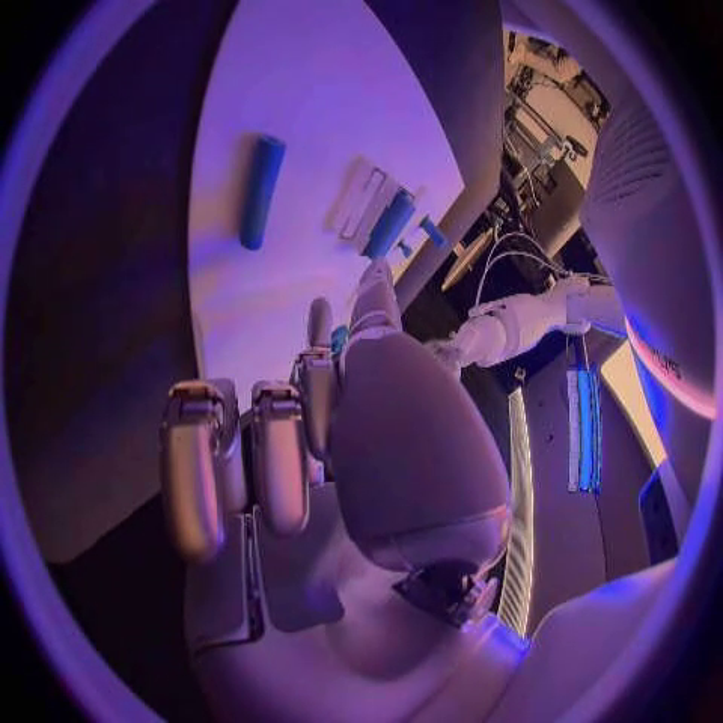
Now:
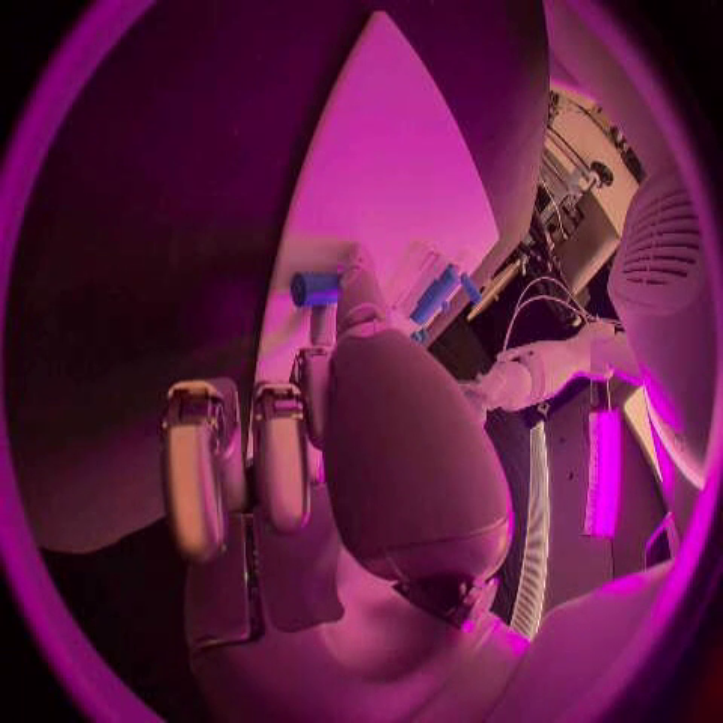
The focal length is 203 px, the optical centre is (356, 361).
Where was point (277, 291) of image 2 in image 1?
[199, 205]
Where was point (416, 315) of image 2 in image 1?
[369, 249]
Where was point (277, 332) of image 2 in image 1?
[207, 259]
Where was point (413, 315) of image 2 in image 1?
[366, 250]
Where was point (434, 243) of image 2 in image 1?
[382, 166]
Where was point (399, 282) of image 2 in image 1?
[345, 207]
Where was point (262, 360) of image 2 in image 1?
[196, 297]
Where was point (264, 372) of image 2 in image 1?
[201, 314]
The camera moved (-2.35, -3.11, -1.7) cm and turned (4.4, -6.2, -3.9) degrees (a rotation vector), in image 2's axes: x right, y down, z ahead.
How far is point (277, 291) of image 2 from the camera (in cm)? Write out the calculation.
Same point in image 1: (199, 205)
Lens distortion: too large to triangulate
Depth by eye ≈ 10.2 cm
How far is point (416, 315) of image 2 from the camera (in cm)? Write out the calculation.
Same point in image 1: (369, 249)
Lens distortion: too large to triangulate
Depth by eye ≈ 20.6 cm
